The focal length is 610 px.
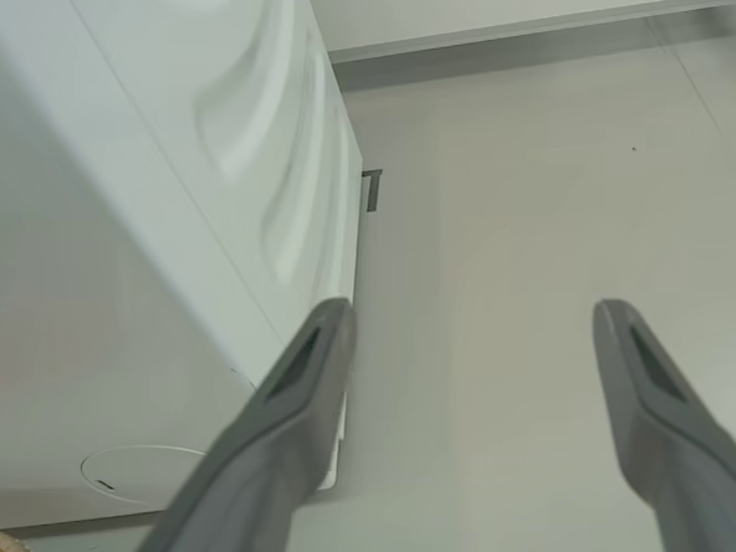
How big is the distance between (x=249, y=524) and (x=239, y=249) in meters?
0.333

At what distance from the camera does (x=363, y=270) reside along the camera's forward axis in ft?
2.319

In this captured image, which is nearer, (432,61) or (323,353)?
(323,353)

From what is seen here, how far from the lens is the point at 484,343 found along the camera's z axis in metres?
0.596

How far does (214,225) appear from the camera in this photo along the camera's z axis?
0.367 metres

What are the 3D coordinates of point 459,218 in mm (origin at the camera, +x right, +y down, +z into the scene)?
(106, -71, 731)

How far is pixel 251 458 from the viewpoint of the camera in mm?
77

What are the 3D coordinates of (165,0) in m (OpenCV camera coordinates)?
(-0.109, -0.149, 0.353)

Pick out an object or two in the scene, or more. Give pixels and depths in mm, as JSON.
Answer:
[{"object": "machine", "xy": [26, 187], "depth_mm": 271}]

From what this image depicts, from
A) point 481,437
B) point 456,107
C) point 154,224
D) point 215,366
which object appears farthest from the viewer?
point 456,107

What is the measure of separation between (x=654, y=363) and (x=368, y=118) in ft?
2.867

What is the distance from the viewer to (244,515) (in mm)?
70

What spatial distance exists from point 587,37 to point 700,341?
597 millimetres

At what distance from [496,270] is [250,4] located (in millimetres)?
344

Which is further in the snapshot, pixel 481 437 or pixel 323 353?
pixel 481 437

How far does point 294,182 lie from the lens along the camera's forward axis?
52.6 centimetres

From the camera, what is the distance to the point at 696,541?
0.063 meters

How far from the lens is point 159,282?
12.35 inches
